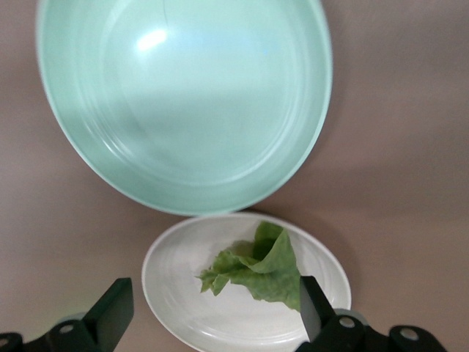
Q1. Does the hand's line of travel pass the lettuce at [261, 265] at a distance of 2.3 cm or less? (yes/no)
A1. no

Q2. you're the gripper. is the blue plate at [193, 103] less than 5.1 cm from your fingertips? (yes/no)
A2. no

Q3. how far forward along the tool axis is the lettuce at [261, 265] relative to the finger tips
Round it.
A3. 3 in

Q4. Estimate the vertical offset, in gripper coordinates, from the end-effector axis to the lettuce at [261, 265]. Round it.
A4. down 1 in

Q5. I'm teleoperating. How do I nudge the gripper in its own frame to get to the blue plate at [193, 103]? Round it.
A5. left 1 in; up 4 in; forward 2 in

